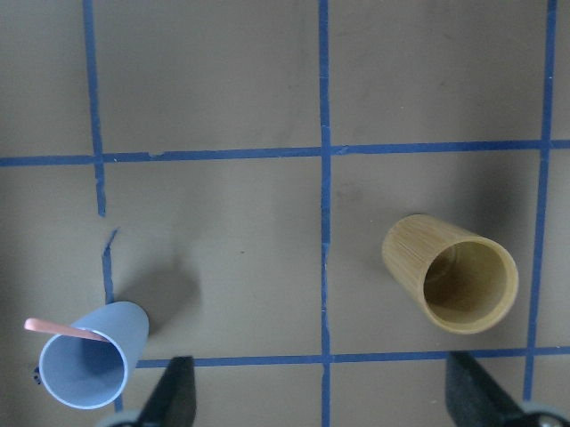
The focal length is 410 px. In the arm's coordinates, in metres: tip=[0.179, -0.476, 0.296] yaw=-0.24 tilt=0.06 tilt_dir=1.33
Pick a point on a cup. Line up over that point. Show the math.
Cup: at (85, 373)
Where the gripper would land: (298, 251)
Error right in the image ≈ -0.217 m
Error up in the image ≈ -0.111 m
Image right, in the arm's axes = (cos(yaw), sin(yaw)) = (cos(-0.24), sin(-0.24)) = (0.971, -0.238)
Image up, in the arm's axes = (-sin(yaw), cos(yaw)) = (0.238, 0.971)
Move = error right × image right + error up × image up = -0.217 × (0.971, -0.238) + (-0.111) × (0.238, 0.971) = (-0.237, -0.056) m
New position = tip + move = (0.179, -0.476) + (-0.237, -0.056) = (-0.058, -0.532) m
Length of the move = √((-0.237)² + (-0.056)²) = 0.244 m
Lined up before moving (within 0.02 m)? 0.244 ≥ 0.02, so no
